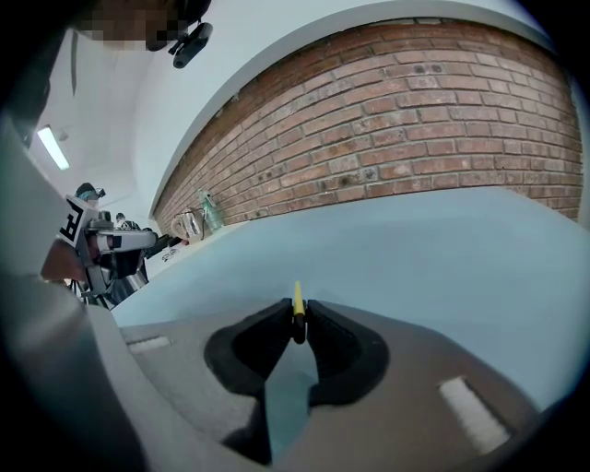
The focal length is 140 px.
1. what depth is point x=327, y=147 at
0.467 metres.
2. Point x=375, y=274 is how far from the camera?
0.168 metres.
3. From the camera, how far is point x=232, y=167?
0.704 metres.
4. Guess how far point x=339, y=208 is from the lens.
0.481 metres.
